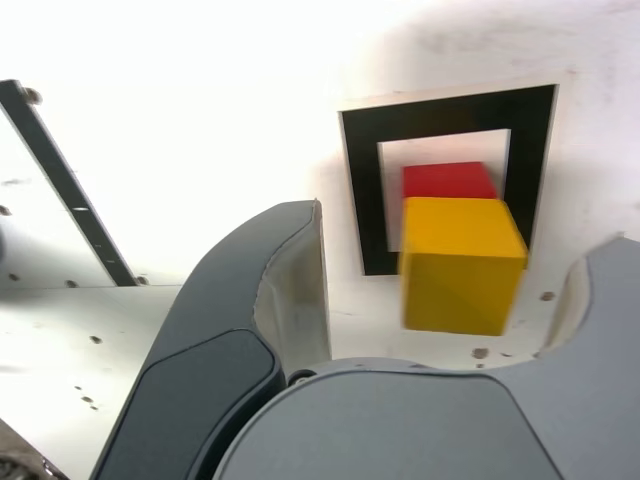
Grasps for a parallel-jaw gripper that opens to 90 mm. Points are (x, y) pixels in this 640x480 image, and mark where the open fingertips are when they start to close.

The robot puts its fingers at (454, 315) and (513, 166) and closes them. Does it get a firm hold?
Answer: Yes

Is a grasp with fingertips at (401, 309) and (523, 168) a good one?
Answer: Yes

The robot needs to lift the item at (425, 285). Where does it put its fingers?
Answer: [[391, 286], [526, 203]]

